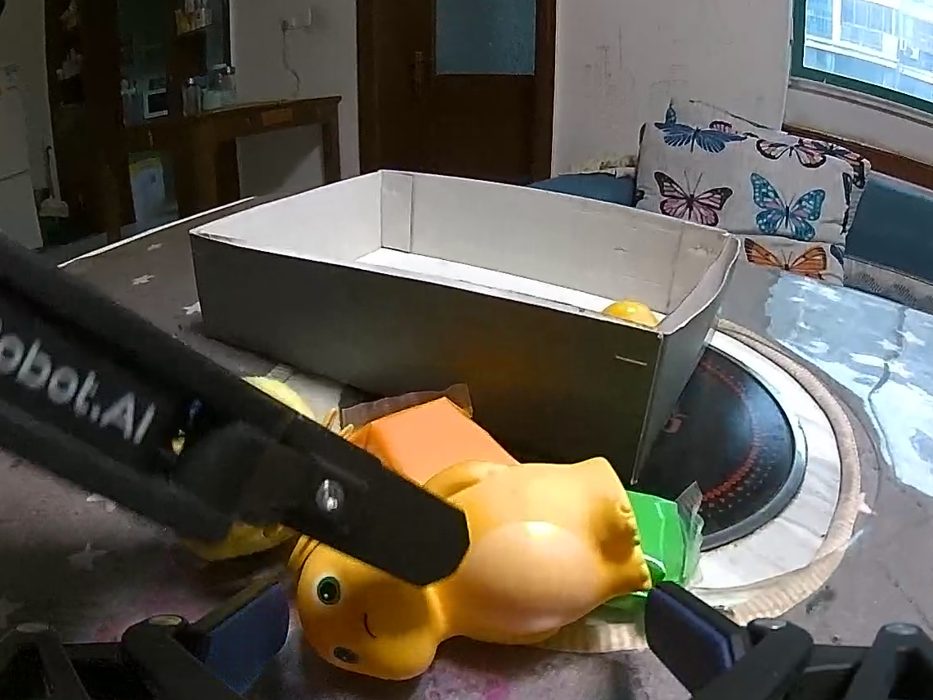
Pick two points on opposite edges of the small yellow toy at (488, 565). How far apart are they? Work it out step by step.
Actual span ≈ 5.0 cm
Opposite edges: (460, 463), (510, 642)
Span in pixels = √((510 - 460)² + (642 - 463)²) = 186 px
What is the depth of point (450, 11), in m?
2.18
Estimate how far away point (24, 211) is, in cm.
324.5
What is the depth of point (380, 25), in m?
2.11
